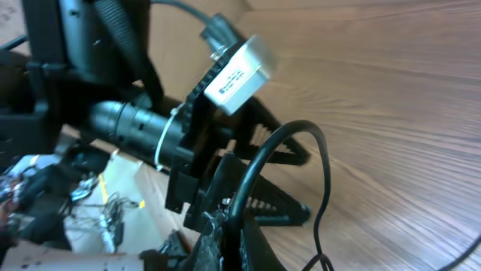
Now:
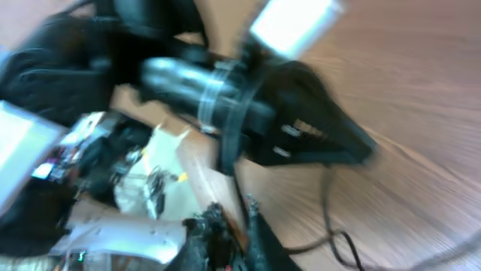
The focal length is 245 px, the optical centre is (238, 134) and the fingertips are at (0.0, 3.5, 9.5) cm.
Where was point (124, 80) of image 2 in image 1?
[73, 122]
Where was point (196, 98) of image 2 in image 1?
[151, 142]
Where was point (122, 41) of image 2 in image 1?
[70, 84]
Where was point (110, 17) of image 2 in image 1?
[58, 65]
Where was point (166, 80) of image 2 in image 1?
[118, 125]
